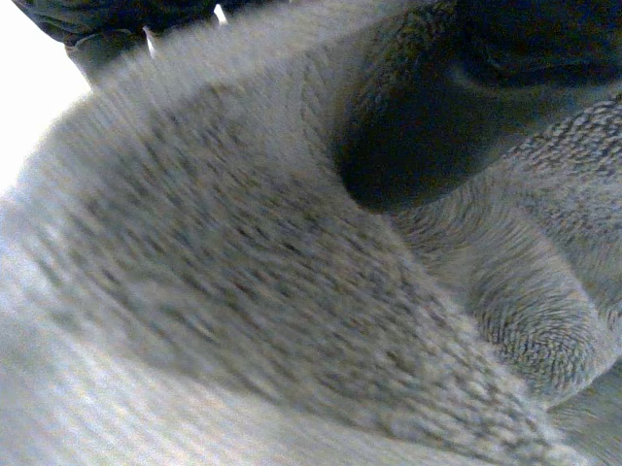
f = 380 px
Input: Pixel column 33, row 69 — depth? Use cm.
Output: Around 53.7 cm.
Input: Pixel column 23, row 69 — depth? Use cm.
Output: Around 52.8 cm.
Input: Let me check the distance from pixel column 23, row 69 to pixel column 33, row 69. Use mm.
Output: Around 12 mm.
